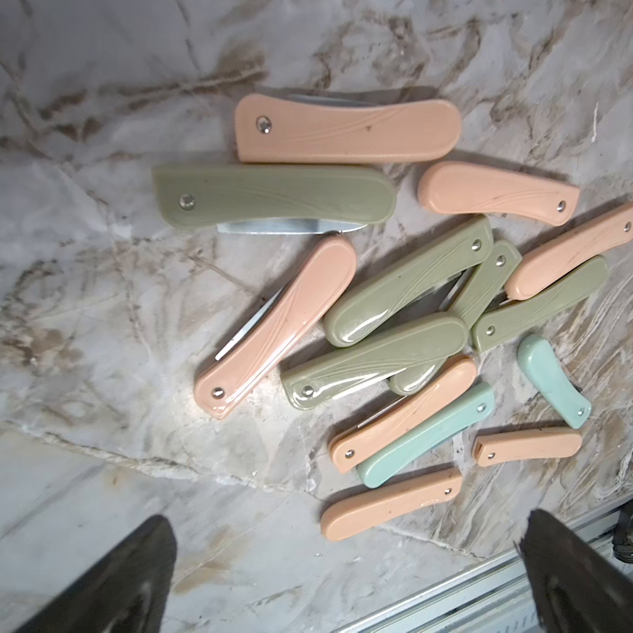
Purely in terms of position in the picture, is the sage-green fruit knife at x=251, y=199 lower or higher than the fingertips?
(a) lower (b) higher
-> b
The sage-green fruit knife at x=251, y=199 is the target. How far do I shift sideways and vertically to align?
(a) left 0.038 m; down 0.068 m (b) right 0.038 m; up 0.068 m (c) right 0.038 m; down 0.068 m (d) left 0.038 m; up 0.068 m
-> d
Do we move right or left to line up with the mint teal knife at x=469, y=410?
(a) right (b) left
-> a
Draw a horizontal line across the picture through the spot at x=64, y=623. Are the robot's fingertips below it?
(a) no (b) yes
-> a
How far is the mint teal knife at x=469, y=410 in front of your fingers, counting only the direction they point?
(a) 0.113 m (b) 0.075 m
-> a
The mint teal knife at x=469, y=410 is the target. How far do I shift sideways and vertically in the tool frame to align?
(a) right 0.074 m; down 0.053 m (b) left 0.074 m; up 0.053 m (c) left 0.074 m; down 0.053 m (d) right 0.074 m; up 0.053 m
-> a
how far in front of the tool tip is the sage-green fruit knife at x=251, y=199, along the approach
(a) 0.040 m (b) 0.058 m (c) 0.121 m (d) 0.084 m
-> d
